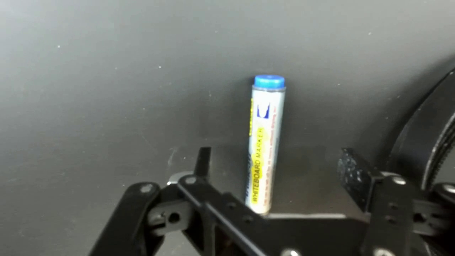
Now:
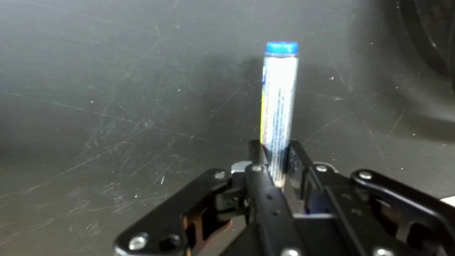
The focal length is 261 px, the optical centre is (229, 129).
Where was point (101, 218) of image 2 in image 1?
out of view
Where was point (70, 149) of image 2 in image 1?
out of view
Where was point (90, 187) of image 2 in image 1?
out of view
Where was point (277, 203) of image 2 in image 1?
on the gripper
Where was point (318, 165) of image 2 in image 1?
on the gripper
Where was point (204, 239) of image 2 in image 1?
on the gripper
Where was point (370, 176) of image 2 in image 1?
on the gripper
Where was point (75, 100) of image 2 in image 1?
out of view
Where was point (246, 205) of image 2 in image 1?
on the gripper
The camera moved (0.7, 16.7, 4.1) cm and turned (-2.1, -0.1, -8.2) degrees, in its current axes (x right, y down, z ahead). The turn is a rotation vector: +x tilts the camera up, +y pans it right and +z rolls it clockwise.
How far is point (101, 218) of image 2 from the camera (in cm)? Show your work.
Match in image 1: out of view, so can't triangulate
Depth by eye ≈ 23.9 cm
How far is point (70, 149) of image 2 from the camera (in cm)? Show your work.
Match in image 1: out of view, so can't triangulate
Depth by eye ≈ 20.8 cm
